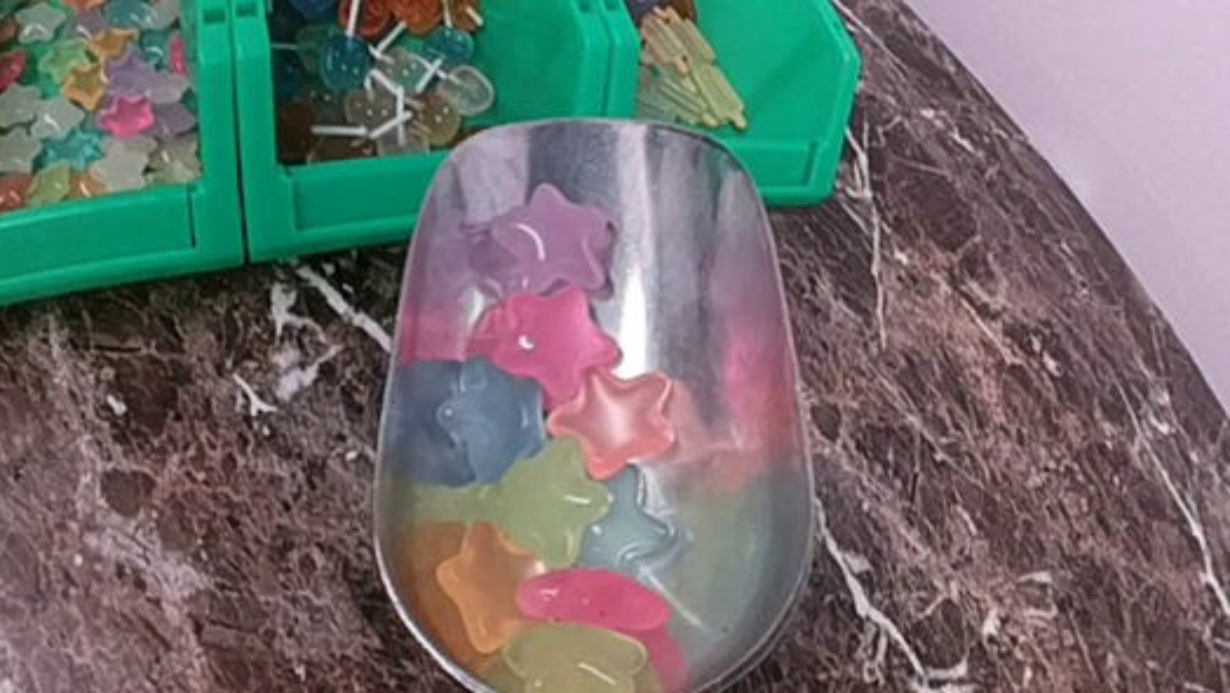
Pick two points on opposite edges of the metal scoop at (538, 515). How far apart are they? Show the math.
Actual size ≈ 5.7 cm
Edges: (376, 515), (811, 515)
Size in pixels = 811 - 376 = 435 px
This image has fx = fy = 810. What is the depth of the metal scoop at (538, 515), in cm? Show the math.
Depth = focal length × actual size / size in pixels = 810 × 5.7 / 435 = 10.6 cm
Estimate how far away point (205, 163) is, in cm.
21.1
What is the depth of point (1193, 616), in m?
0.343
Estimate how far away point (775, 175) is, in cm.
32.4
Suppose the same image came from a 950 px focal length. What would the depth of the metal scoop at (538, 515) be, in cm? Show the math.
Depth = focal length × actual size / size in pixels = 950 × 5.7 / 435 = 12.4 cm
